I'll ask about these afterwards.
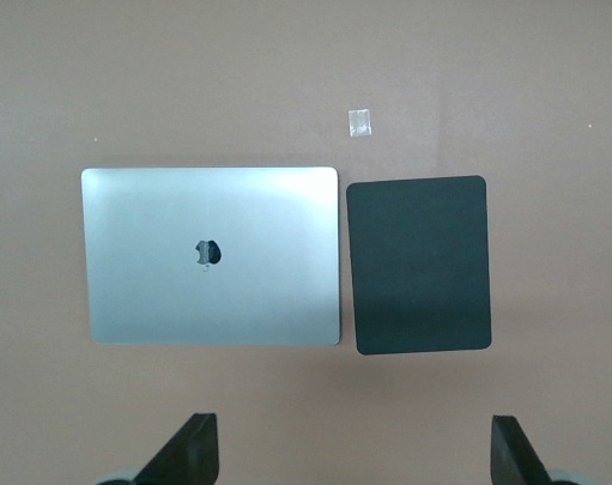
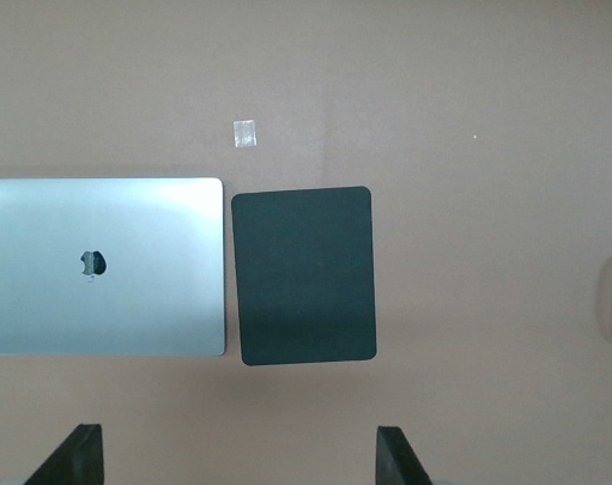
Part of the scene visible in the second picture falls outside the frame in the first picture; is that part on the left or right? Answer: right
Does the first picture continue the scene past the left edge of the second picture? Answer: yes
